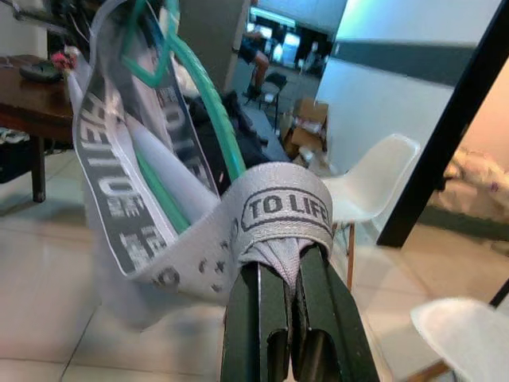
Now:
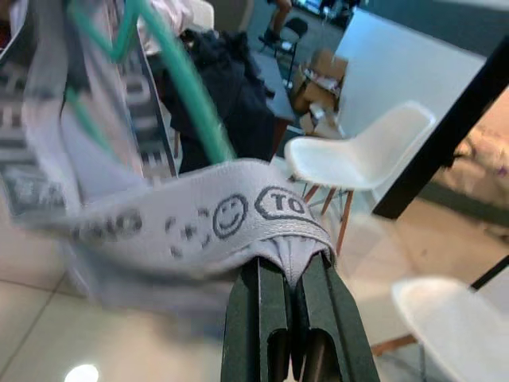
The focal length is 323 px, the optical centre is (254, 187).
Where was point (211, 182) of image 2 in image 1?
moved
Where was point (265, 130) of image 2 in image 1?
hidden
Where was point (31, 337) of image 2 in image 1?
out of view
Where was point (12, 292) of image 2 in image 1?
[25, 371]
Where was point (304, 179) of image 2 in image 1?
hidden
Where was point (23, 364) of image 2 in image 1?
out of view
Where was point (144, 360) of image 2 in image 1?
out of view
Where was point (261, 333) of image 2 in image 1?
on the gripper
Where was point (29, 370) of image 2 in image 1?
out of view
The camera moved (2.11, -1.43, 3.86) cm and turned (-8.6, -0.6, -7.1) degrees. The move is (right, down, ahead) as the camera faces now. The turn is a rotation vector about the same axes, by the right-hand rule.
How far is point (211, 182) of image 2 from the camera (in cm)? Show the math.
Same point in image 1: it moved, so can't triangulate
Depth by eye ~ 11.2 cm
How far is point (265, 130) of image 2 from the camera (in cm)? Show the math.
Same point in image 1: hidden, so can't triangulate
Depth by eye ~ 86.7 cm
